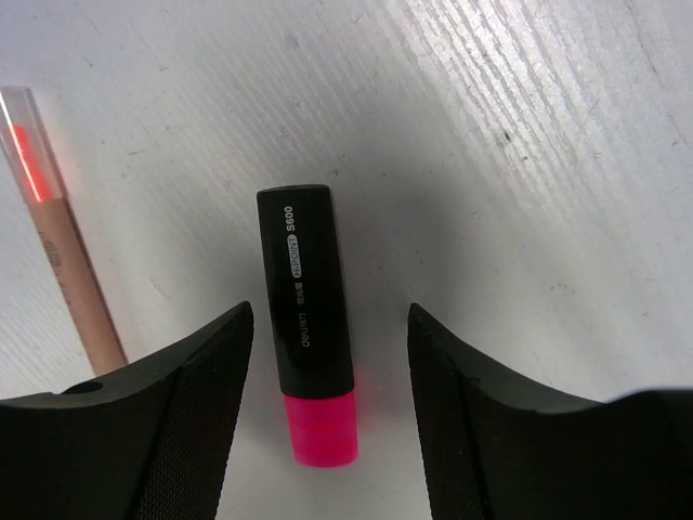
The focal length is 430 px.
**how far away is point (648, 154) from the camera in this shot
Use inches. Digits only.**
4.7

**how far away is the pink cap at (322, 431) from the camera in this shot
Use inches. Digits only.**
6.0

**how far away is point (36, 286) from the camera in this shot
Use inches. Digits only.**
6.8

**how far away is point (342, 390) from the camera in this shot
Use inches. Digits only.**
5.8

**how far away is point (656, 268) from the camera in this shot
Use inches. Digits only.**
5.1

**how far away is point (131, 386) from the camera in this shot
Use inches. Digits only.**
3.1

